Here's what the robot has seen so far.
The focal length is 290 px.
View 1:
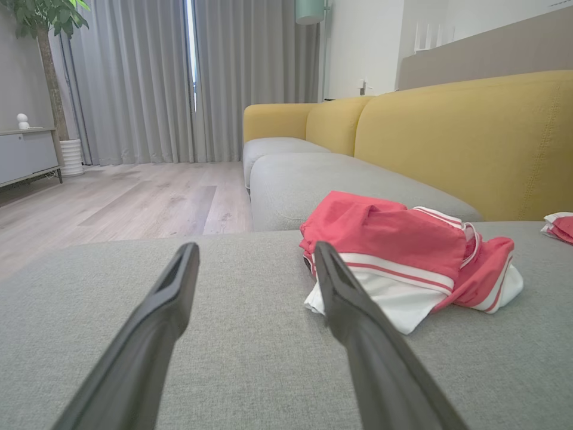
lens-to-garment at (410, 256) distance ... 0.30 metres
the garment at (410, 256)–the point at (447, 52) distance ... 1.52 metres
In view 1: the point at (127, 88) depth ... 3.21 metres
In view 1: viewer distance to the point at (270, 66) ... 3.41 metres
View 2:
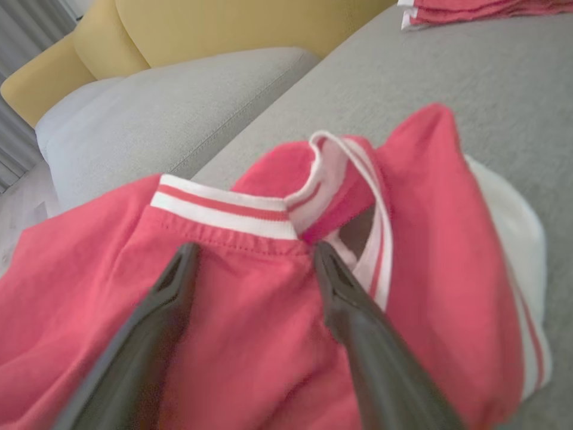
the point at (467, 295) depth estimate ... 0.08 metres
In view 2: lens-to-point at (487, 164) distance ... 0.15 metres
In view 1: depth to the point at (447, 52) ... 1.43 metres
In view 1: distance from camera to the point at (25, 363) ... 0.21 metres
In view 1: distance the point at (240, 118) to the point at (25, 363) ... 3.58 metres
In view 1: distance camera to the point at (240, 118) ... 3.53 metres
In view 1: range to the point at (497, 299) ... 0.29 metres
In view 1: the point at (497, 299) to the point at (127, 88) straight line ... 3.88 metres
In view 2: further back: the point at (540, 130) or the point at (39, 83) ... the point at (39, 83)
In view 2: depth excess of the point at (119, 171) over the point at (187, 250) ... 0.35 metres
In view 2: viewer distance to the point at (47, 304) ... 0.10 metres
